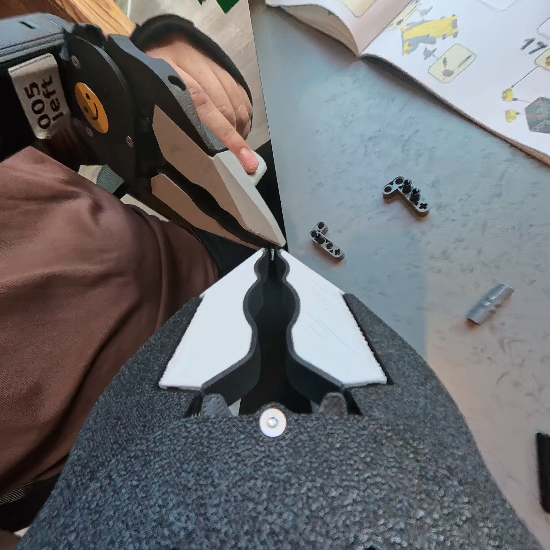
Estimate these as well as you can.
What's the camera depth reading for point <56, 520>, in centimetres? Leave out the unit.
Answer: 4.1
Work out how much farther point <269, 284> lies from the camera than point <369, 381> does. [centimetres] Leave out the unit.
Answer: 14.1
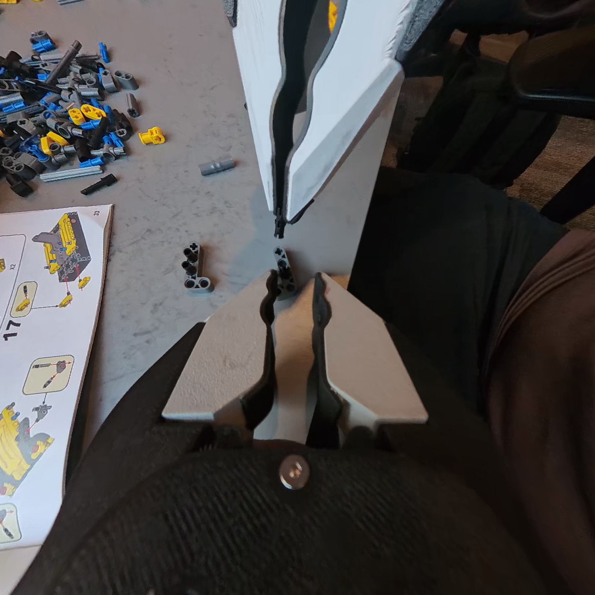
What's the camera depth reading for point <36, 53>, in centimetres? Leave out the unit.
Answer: 20.3
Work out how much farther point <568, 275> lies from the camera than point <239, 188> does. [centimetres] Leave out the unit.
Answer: 5.6
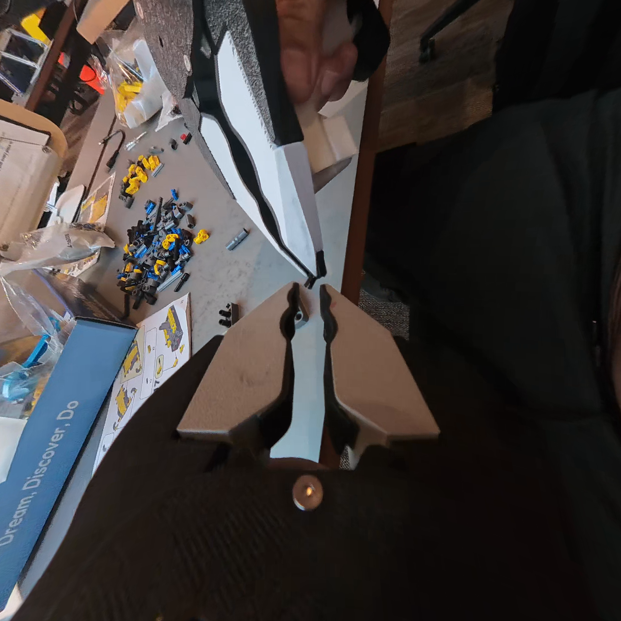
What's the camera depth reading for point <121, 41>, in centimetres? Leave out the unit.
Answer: 41.3
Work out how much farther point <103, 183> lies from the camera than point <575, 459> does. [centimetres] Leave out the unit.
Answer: 31.2
